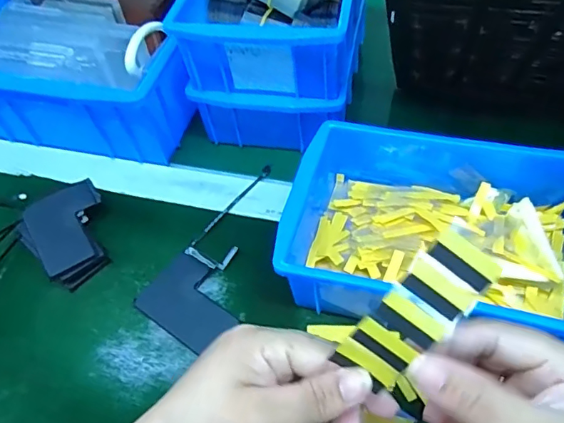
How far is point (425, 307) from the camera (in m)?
0.207
